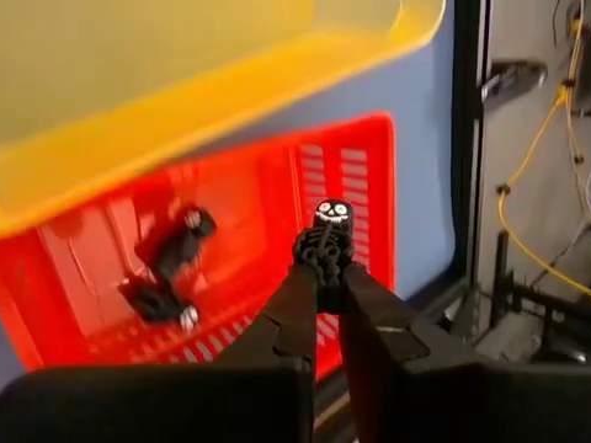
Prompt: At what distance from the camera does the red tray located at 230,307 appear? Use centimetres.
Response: 21.2 centimetres

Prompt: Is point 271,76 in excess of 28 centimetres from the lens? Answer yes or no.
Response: no

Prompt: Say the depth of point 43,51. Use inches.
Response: 5.3 inches

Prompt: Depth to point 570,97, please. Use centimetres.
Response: 260.7 centimetres

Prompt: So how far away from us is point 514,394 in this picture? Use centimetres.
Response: 3.7 centimetres

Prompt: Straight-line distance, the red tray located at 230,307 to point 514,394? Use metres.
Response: 0.186 metres

